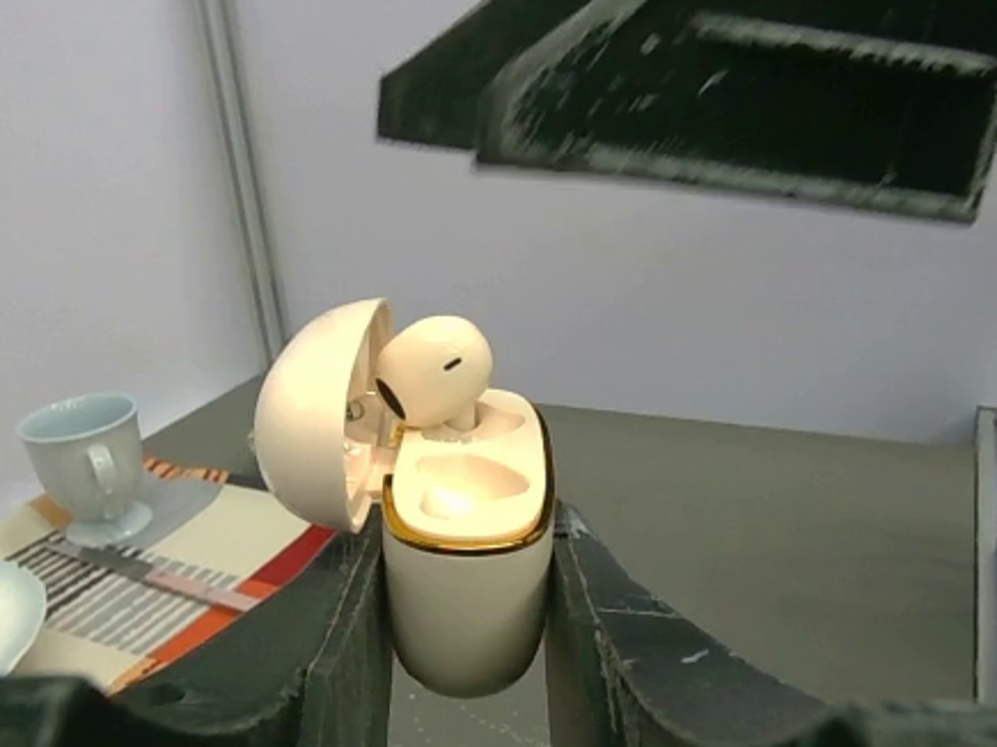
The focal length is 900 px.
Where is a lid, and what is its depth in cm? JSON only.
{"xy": [322, 422], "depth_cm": 11.3}
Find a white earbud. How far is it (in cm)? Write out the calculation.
Position in the image: (434, 370)
Edge pixels: (377, 373), (489, 373)
Size in pixels = 489 - 377 = 112 px
Actual size ~ 1.7 cm
Distance from the camera = focal length * actual size / size in pixels = 900 * 1.7 / 112 = 13.7 cm
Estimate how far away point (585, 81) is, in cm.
13.2
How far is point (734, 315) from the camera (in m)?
0.789
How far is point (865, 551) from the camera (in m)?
0.576
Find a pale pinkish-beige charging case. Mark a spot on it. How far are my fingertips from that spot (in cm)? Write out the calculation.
Where the fingertips would meet: pixel (469, 527), depth ~ 14.9 cm
Pale pinkish-beige charging case: pixel (468, 500), depth ~ 11.9 cm
Ahead = object depth - fingertip depth = 11.9 - 14.9 = -3.0 cm
Right of the fingertips ~ 0.0 cm
Down from the fingertips ~ -0.7 cm
Distance = sqrt(ahead**2 + right**2 + down**2) = sqrt((-3.0)**2 + 0.0**2 + (-0.7)**2) = 3.1 cm
